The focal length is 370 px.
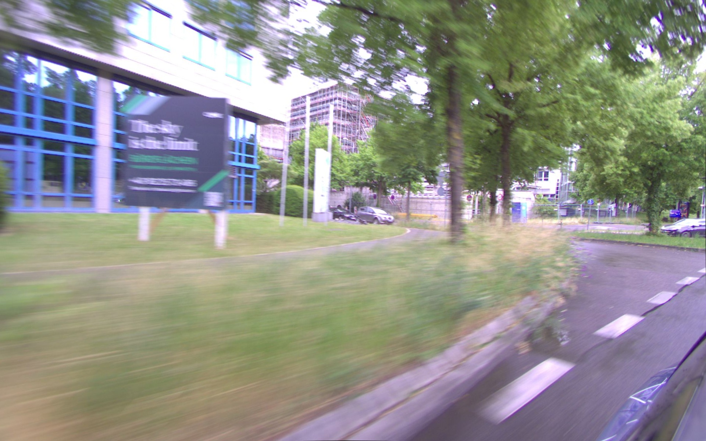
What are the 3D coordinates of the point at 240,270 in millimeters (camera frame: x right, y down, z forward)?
(-1508, 731, 5109)

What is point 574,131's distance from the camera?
51.7ft

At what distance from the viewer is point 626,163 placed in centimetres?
1952

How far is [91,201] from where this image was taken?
17613 millimetres

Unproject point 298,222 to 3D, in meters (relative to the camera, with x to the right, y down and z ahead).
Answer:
(-2.88, 0.32, 21.09)

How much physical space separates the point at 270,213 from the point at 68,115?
1265 centimetres

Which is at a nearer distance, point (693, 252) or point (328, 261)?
point (328, 261)

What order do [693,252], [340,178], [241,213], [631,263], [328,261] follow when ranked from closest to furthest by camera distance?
1. [328,261]
2. [631,263]
3. [693,252]
4. [241,213]
5. [340,178]

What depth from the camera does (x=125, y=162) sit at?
10.2 m

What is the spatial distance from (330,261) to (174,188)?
6.44 m

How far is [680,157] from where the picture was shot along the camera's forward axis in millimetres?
18077

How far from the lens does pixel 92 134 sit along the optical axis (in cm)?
1733

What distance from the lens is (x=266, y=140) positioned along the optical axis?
2820 inches

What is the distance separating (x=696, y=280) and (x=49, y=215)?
63.7 feet

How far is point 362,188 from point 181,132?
156ft

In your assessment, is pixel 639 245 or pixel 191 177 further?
pixel 639 245

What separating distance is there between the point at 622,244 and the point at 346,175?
27.2 metres

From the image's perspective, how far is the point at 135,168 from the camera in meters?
10.2

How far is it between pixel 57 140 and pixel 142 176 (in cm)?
970

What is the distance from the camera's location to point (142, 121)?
10.1 meters

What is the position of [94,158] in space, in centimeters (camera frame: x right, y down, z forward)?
(-1219, -265, 1755)

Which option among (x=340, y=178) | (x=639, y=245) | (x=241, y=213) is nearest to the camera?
(x=639, y=245)

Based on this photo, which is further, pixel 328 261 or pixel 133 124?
pixel 133 124
